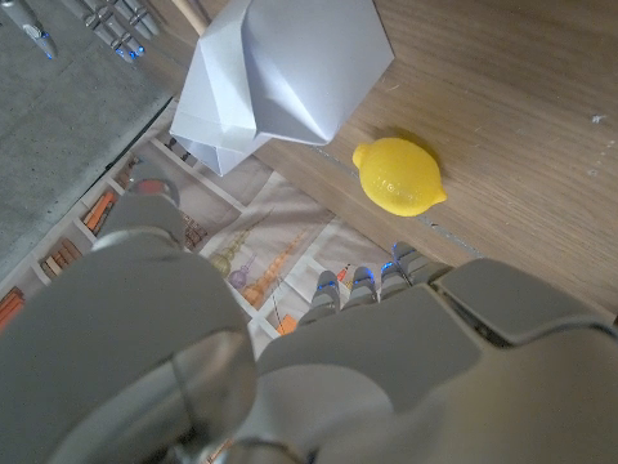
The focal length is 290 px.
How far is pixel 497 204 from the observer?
0.762 ft

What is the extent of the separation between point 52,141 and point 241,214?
57.5cm

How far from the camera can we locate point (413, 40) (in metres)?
0.172

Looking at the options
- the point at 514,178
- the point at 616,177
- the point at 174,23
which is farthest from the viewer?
the point at 174,23

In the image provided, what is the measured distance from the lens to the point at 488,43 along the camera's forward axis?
14.1cm

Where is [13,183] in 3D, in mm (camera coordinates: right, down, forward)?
(-793, -119, 876)

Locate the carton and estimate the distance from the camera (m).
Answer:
(287, 70), 0.158 m

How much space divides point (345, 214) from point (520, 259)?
0.376 metres

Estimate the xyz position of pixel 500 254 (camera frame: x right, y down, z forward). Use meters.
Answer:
(0.208, 0.022, 0.291)

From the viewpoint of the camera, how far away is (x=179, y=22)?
0.422 m

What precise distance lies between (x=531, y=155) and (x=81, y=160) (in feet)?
3.709

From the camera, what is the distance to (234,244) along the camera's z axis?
713 millimetres

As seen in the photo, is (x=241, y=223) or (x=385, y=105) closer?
(x=385, y=105)

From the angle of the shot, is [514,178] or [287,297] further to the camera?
[287,297]

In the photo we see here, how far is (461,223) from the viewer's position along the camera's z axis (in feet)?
0.978

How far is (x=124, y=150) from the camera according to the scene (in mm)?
961

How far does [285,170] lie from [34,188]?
2.477 ft

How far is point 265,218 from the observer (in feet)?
2.373
